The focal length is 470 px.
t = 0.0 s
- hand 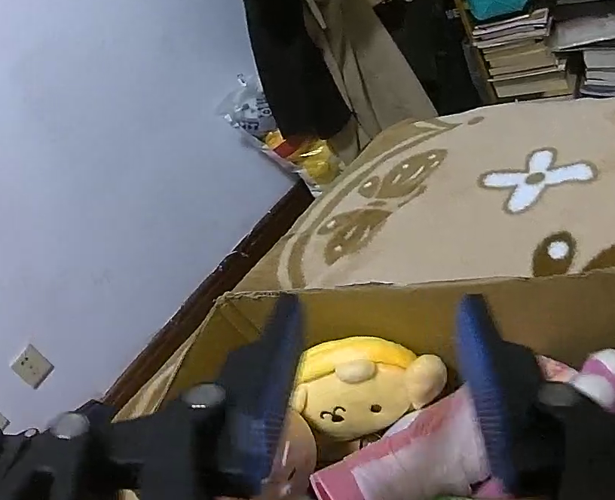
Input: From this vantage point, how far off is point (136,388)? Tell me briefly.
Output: Approximately 119cm.
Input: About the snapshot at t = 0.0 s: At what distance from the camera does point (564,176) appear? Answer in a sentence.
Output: It's roughly 37cm from the lens.
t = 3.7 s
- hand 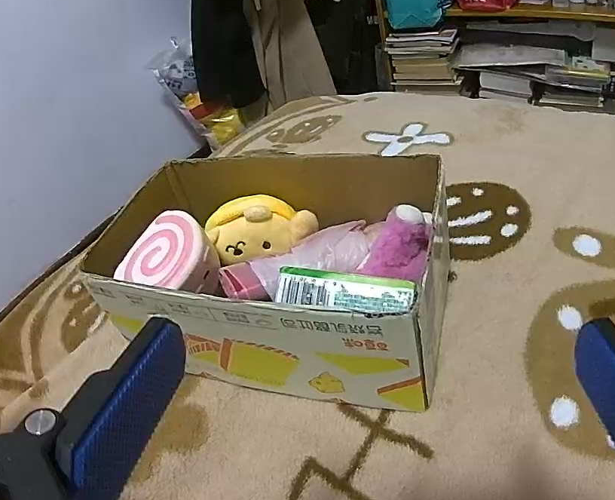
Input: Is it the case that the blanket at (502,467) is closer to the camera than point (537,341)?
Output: yes
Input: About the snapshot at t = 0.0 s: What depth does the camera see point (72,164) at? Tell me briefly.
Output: Roughly 102cm from the viewpoint.
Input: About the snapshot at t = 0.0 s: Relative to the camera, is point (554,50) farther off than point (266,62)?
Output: no
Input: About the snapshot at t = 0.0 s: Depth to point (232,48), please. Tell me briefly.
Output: About 123cm from the camera.
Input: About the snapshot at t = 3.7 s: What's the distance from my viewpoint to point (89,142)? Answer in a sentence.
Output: The camera is 120cm from point (89,142).
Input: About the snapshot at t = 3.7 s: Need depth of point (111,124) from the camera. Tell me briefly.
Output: Roughly 124cm from the viewpoint.
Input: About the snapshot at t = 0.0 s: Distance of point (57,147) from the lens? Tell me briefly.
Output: Estimated at 99cm.
